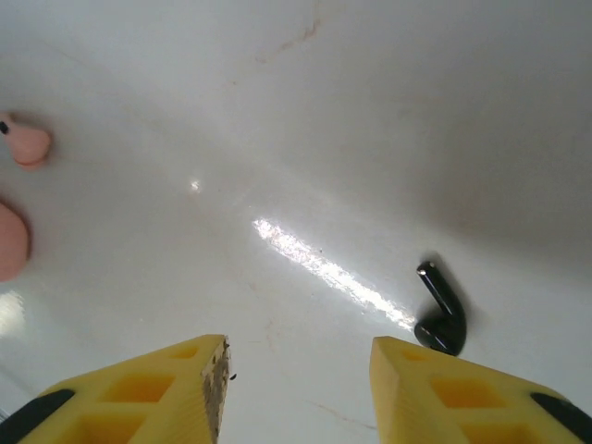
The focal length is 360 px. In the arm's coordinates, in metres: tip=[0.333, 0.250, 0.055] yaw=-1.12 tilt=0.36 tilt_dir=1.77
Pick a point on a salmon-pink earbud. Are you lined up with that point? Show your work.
Salmon-pink earbud: pixel (28, 142)
Going straight down, the gripper lands at: (342, 269)
Offset right in the picture ≈ -0.138 m
Offset up in the picture ≈ 0.040 m
Picture right, in the arm's axes = (cos(yaw), sin(yaw)) = (cos(-1.12), sin(-1.12)) = (0.436, -0.900)
Picture up, in the arm's axes = (-sin(yaw), cos(yaw)) = (0.900, 0.436)
Move = offset right × picture right + offset up × picture up = -0.138 × (0.436, -0.900) + 0.040 × (0.900, 0.436) = (-0.024, 0.142) m
Target = tip + move = (0.333, 0.250) + (-0.024, 0.142) = (0.309, 0.392) m
Distance to move = √((-0.024)² + 0.142²) = 0.144 m
Lined up (within 0.02 m)? 0.144 ≥ 0.02, so no
